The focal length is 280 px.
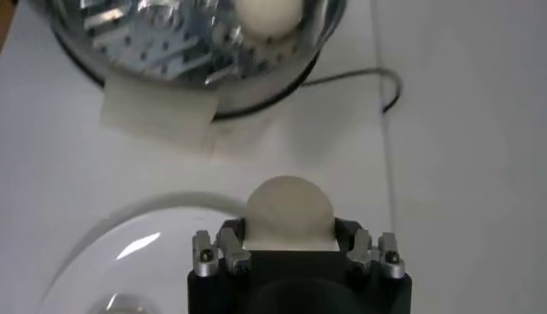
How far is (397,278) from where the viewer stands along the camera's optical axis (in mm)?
145

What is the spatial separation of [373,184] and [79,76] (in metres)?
0.49

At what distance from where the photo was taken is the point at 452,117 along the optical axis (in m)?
0.55

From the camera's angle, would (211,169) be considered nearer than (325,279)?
No

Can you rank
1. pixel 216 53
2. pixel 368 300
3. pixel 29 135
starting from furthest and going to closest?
pixel 29 135
pixel 216 53
pixel 368 300

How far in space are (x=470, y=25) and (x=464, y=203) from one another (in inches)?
16.76

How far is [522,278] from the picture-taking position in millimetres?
489

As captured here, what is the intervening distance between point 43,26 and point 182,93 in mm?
360

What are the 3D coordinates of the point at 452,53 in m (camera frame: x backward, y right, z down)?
(-0.598, 0.379, -0.226)

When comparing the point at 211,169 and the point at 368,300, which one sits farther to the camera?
the point at 211,169

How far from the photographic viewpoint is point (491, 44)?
25.04 inches

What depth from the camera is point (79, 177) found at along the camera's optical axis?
1.219 feet

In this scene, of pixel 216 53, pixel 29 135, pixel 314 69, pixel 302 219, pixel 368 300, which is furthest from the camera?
pixel 314 69

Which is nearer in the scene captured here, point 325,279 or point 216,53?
point 325,279

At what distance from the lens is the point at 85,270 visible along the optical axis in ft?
1.08

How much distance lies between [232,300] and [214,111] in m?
0.16

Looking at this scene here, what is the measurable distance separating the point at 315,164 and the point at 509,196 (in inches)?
15.50

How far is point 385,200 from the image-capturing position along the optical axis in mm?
467

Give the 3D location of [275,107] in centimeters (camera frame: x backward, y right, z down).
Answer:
(-46.4, -0.2, -8.3)

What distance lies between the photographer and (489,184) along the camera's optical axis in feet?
1.73

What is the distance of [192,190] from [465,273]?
1.529ft

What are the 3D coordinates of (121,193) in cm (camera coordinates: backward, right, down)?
(-37.8, -21.1, 4.8)

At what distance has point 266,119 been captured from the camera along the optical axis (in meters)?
0.46
